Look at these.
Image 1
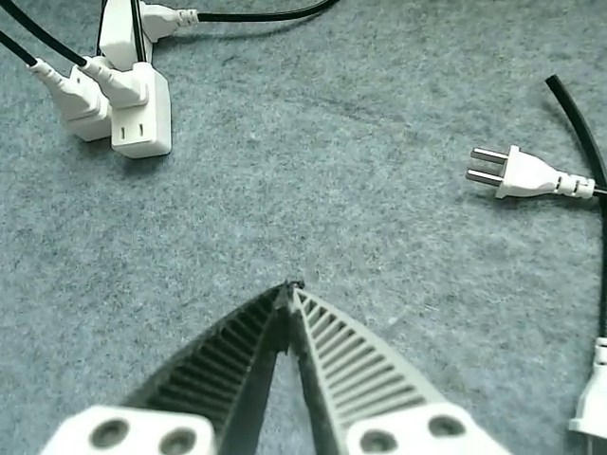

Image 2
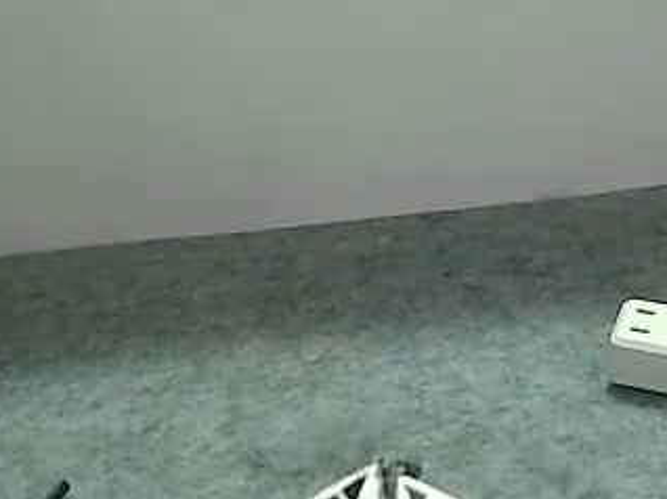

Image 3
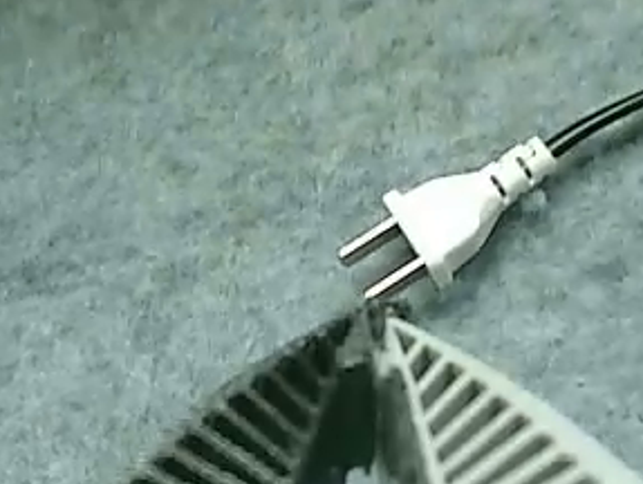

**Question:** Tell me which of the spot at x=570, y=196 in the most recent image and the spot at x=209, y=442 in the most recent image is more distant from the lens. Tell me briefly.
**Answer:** Looks like the spot at x=570, y=196 in the most recent image.

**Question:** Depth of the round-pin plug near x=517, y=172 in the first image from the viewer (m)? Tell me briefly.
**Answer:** Roughly 0.193 m from the viewpoint.

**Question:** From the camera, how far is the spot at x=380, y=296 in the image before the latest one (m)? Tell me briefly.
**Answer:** It's 0.415 m away.

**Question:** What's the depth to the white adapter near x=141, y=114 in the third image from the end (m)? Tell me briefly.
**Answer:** Roughly 0.245 m.

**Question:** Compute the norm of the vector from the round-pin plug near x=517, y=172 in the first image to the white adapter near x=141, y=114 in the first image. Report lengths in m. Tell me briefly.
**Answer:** Roughly 0.200 m.

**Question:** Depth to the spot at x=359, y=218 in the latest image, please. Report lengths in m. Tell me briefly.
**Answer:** Close to 0.245 m.

